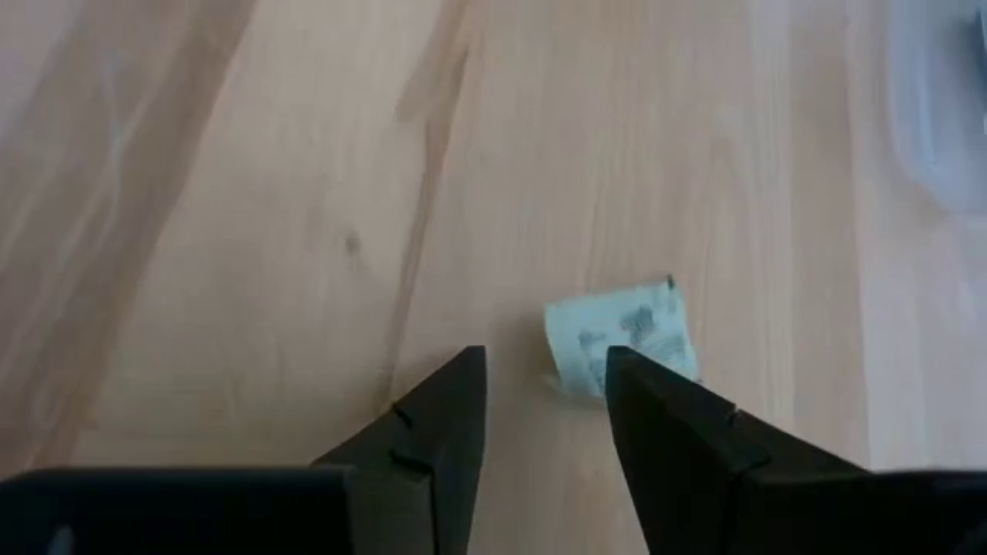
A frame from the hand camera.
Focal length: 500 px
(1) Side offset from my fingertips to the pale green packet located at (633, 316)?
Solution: Right 1.0 inches
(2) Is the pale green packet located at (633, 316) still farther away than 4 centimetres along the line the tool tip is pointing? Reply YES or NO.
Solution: NO
